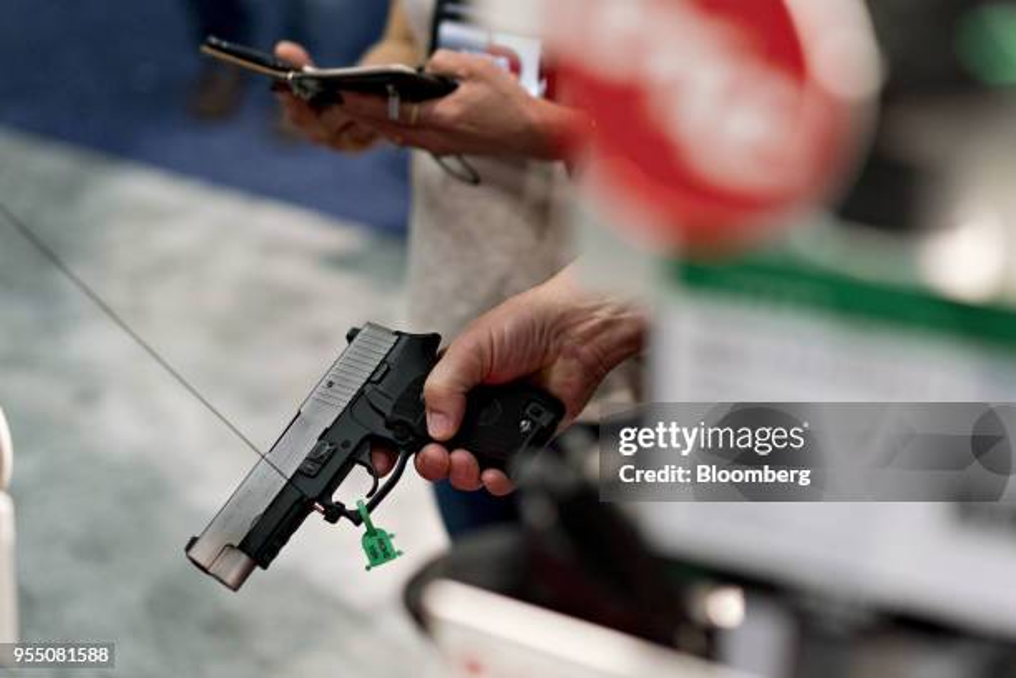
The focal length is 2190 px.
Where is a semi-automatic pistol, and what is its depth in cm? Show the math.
Position in the image: (349, 437)
Edge pixels: (186, 547), (528, 384)
Size in pixels = √((528 - 186)² + (547 - 384)²) = 379 px
True size ≈ 20.5 cm
Depth = focal length · true size / size in pixels = 2190 · 20.5 / 379 = 118.5 cm
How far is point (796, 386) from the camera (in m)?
0.95
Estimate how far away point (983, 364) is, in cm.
92.2
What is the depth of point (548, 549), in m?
1.09
